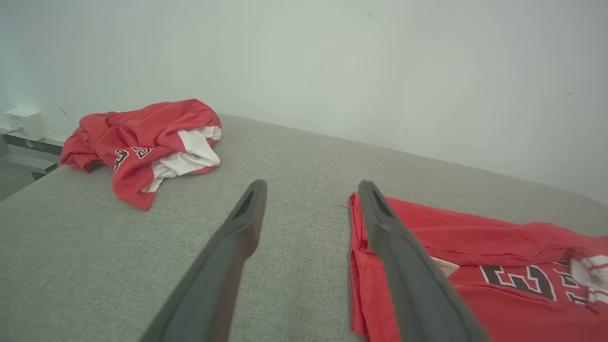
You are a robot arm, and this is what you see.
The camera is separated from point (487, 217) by 310 mm.
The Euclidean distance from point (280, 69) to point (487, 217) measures 532 mm.
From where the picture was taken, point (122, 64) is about 606 mm away.
